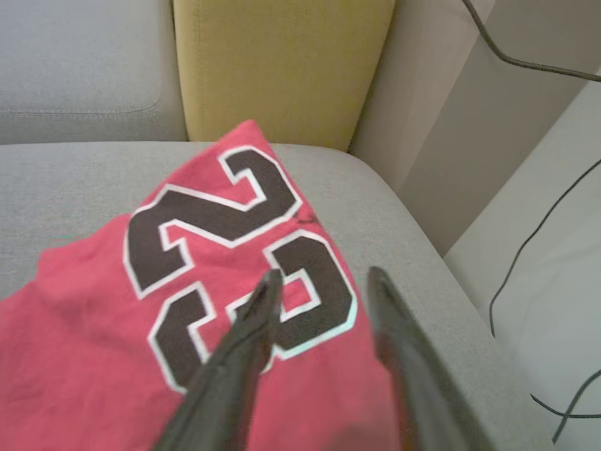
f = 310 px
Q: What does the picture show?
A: A gripper's two fingers are over a red numbered cloth lying on a grey seat.
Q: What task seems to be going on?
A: The gripper seems to be handling or about to pick up the red cloth.
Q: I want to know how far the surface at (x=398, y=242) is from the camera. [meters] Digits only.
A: 0.360
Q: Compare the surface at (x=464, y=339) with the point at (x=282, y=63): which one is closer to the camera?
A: surface at (x=464, y=339)
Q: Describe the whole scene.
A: A red piece of fabric with large black, white-outlined numbers lies on a grey upholstered seat. Behind it are grey and mustard-yellow upholstered sections, and thin dark cables hang against a pale surface on the right. Two blurry dark gripper fingers reach in from the bottom.
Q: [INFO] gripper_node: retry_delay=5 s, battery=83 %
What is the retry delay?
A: 5 s
